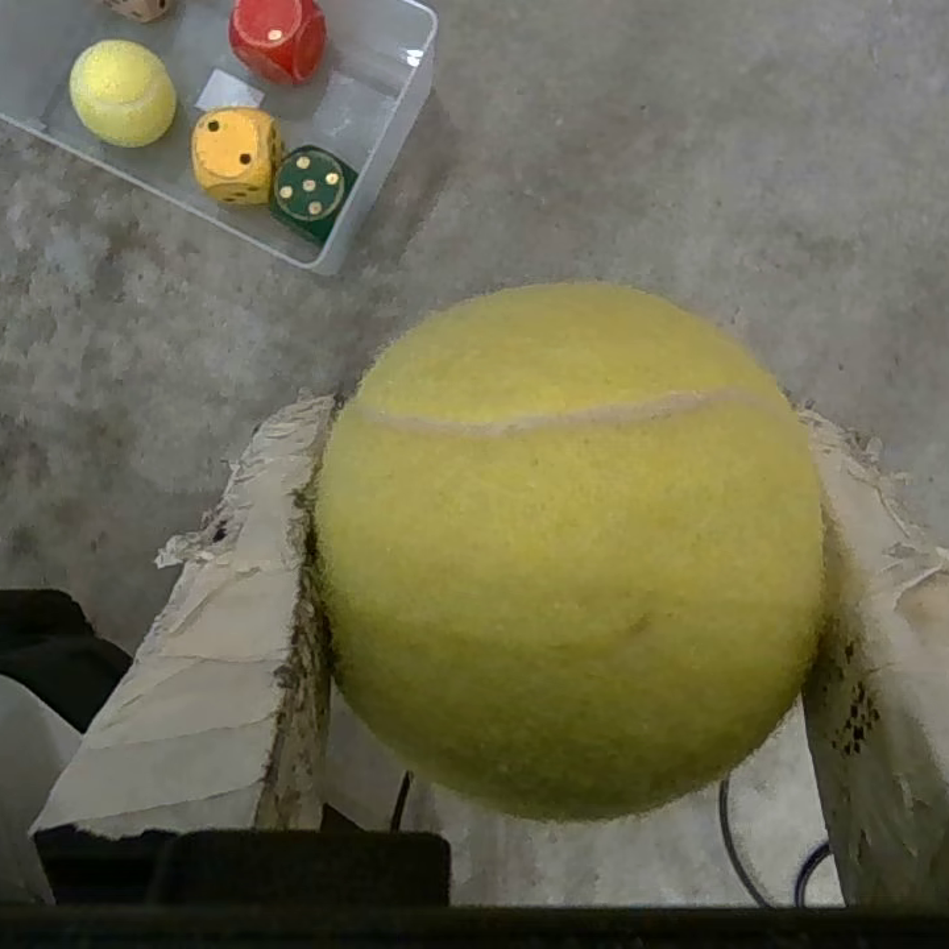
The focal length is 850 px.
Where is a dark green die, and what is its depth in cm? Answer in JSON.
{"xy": [314, 175], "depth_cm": 54.2}
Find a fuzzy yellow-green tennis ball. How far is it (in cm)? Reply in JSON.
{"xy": [120, 81], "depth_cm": 53.9}
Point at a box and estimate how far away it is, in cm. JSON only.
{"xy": [349, 114], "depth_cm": 59.0}
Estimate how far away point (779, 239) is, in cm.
58.3
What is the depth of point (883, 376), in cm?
58.0
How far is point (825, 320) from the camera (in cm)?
58.2
